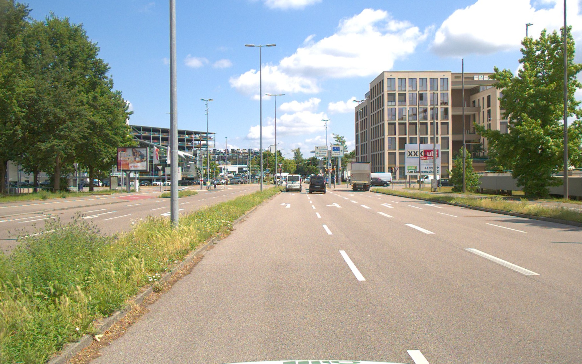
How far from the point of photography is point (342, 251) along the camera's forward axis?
10.5 meters

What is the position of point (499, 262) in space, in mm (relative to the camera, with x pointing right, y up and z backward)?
(3836, -1495, -9206)

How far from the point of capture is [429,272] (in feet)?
26.7

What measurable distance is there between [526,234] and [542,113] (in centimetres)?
2047

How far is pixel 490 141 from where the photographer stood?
3289cm

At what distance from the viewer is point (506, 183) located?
46.9 meters

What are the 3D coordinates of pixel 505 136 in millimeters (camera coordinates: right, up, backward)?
(13121, 2561, -30584)

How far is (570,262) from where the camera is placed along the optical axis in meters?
9.24

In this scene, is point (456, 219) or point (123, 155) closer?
point (456, 219)

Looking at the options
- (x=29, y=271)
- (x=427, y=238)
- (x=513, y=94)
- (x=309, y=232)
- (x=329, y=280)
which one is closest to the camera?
(x=29, y=271)

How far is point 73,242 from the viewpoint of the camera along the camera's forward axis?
6670 millimetres

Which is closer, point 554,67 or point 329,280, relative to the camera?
point 329,280

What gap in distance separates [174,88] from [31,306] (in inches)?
298

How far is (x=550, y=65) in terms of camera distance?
3147 centimetres

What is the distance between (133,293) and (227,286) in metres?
1.52

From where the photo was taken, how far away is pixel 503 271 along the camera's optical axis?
8.25 metres

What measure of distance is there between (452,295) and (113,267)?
14.9ft

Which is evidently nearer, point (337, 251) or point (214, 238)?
point (337, 251)

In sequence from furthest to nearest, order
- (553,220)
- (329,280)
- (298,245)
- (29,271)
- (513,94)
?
(513,94), (553,220), (298,245), (329,280), (29,271)

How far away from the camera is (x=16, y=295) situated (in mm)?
5471

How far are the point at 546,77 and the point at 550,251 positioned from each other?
2480 centimetres

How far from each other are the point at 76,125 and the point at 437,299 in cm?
4538

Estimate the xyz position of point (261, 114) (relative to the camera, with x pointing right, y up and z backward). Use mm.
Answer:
(-2931, 5205, -41538)
